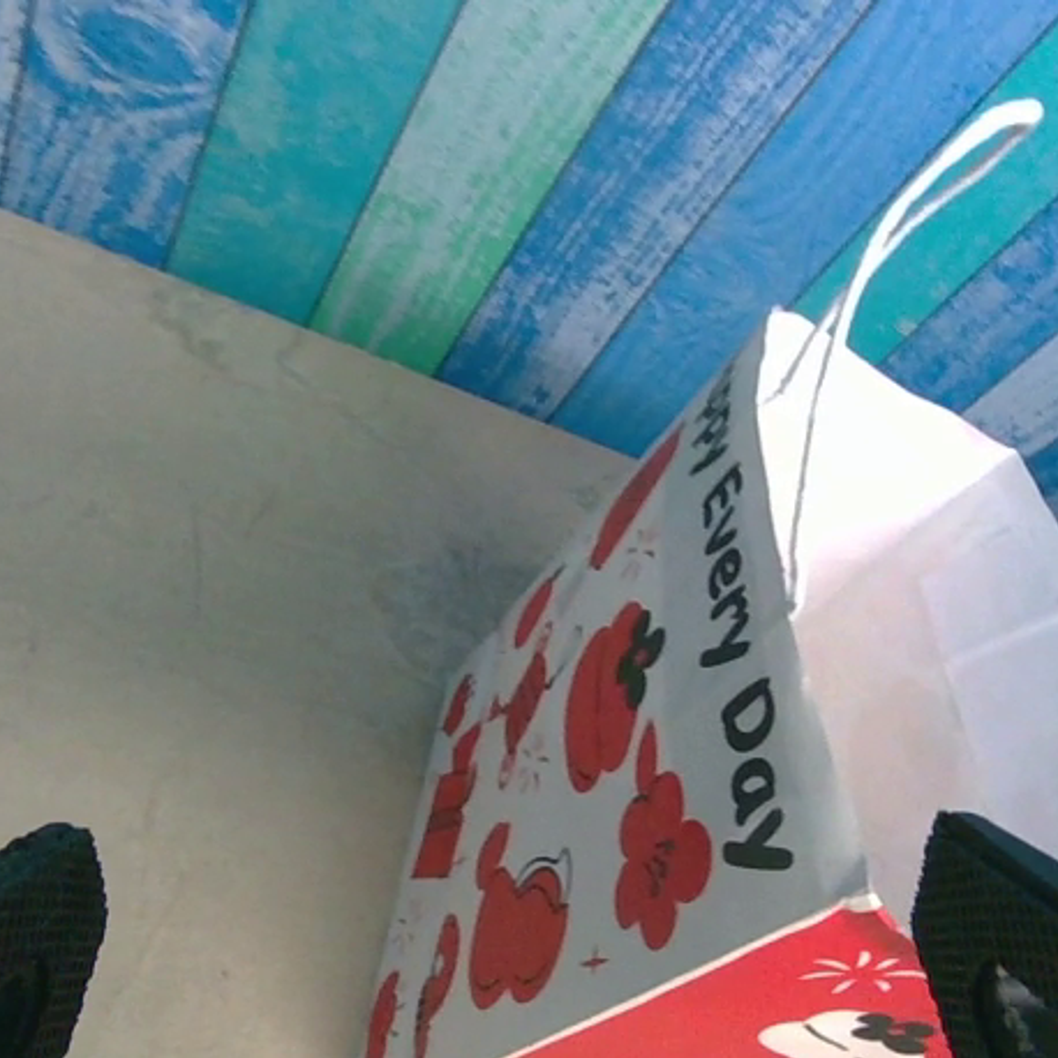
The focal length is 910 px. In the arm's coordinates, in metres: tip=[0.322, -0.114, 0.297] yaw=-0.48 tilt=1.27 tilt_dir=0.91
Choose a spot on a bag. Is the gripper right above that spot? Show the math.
Bag: at (684, 765)
Spot straight below the gripper: below the image
Gap right in the image ≈ 0.087 m
Gap up in the image ≈ 0.070 m
Image right, in the arm's axes = (cos(yaw), sin(yaw)) = (cos(-0.48), sin(-0.48)) = (0.887, -0.462)
Image up, in the arm's axes = (-sin(yaw), cos(yaw)) = (0.462, 0.887)
Move = gap right × image right + gap up × image up = 0.087 × (0.887, -0.462) + 0.070 × (0.462, 0.887) = (0.110, 0.022) m
Goal = tip + move = (0.322, -0.114) + (0.110, 0.022) = (0.432, -0.092) m
Distance to move = √(0.110² + 0.022²) = 0.112 m
Lined up (within 0.02 m)? 0.112 ≥ 0.02, so no
